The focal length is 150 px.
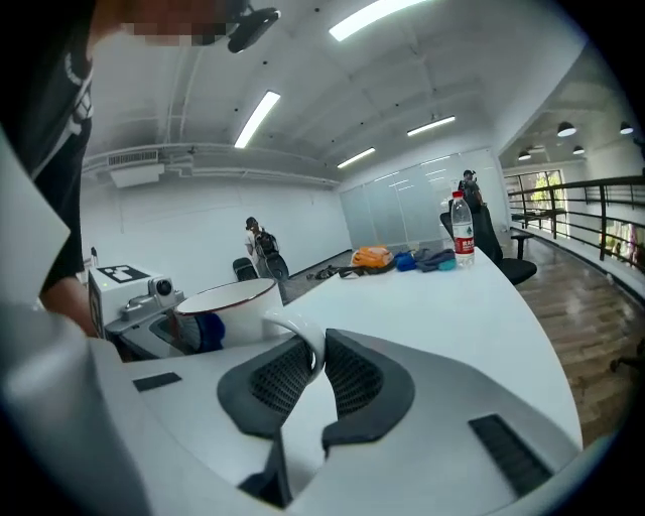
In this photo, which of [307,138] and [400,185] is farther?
[400,185]

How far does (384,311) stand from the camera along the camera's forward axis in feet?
1.062

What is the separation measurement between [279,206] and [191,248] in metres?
2.533

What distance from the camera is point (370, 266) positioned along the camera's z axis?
0.574m

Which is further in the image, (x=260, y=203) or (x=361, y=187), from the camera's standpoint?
(x=361, y=187)

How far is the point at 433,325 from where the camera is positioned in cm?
22.6

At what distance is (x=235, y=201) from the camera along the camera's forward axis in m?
3.349

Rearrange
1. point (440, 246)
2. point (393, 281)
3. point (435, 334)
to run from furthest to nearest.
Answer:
1. point (440, 246)
2. point (393, 281)
3. point (435, 334)

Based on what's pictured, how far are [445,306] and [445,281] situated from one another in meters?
0.120

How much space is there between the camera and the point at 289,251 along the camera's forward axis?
14.169ft

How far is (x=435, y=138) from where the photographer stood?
3.248m

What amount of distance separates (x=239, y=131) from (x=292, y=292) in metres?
3.836

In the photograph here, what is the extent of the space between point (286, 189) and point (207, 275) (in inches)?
127.52

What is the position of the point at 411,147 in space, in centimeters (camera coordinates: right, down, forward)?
(289.7, -344.2, 380.9)

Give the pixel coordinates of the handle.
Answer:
[317,341]

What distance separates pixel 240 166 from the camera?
3.097 m

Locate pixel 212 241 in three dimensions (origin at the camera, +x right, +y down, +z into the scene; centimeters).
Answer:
(-238.7, -32.0, 294.2)

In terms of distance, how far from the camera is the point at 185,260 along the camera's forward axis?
8.283ft
